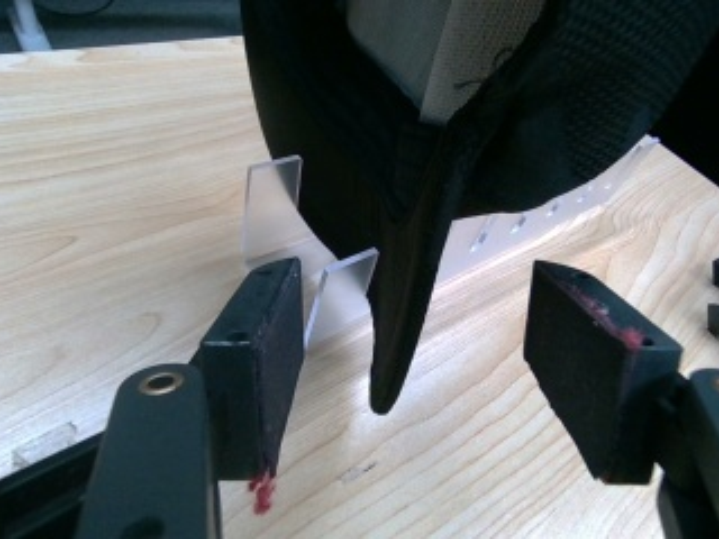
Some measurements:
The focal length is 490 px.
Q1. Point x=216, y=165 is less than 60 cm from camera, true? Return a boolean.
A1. true

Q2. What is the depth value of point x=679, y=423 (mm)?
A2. roughly 66 mm

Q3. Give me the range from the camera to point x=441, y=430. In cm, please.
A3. roughly 23.8 cm

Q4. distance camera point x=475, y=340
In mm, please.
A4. roughly 278 mm

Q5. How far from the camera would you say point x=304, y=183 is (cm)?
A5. roughly 24.1 cm

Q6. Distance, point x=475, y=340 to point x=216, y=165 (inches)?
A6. roughly 7.7 in

